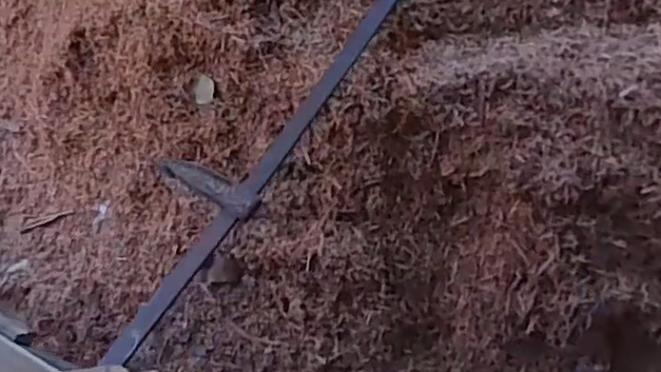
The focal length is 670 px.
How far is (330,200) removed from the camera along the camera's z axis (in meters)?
0.98

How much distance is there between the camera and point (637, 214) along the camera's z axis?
3.069 feet

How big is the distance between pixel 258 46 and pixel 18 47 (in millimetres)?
529

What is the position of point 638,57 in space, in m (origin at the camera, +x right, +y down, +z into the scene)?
(0.400, -0.170, 0.930)

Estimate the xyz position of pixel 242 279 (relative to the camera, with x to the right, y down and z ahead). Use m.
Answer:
(-0.141, 0.147, 1.040)

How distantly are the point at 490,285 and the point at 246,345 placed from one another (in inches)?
15.45

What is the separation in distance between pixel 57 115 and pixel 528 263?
0.80 metres

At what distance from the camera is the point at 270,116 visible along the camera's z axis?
37.60 inches

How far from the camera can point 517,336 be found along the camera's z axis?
0.98 m

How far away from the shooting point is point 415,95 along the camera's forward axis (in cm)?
89.8

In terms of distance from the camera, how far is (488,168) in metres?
0.92

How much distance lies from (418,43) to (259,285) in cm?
43.0

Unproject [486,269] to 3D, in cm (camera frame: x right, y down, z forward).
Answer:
(21.4, 11.7, 97.3)

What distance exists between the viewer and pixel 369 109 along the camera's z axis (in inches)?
35.70

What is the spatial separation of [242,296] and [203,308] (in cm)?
7.3

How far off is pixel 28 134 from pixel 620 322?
3.343ft

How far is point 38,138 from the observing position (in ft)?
3.86

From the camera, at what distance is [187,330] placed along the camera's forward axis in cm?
109.4
